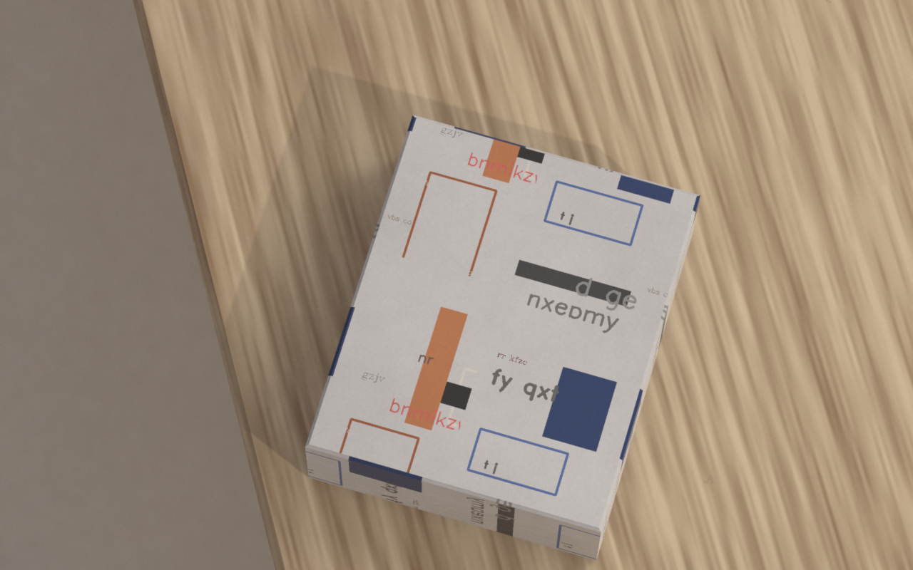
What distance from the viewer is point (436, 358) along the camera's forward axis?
91.0 cm

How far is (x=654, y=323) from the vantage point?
0.91 metres

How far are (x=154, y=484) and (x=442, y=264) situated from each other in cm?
73.8

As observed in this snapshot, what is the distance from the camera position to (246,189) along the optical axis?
955mm

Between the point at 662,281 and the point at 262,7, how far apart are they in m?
0.14

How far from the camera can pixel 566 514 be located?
897 millimetres

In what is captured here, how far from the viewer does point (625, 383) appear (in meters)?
0.91

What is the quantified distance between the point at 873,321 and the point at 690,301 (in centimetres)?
4.7

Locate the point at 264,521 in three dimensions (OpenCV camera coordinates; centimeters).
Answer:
(-4.9, 6.0, 93.7)

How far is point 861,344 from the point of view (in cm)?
94.3

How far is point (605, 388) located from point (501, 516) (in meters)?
0.04

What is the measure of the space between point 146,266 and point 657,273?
2.548 feet

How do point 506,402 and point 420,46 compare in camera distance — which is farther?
point 420,46

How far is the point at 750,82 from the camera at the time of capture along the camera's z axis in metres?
0.97

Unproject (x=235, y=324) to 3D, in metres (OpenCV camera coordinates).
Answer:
(-0.057, 0.010, 0.943)

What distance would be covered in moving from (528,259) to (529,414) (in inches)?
1.59

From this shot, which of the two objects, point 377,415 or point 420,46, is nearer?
point 377,415

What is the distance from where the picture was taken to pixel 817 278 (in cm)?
94.8

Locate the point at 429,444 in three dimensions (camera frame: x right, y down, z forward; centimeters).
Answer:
(-0.7, 3.9, 90.3)

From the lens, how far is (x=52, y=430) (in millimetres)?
1645
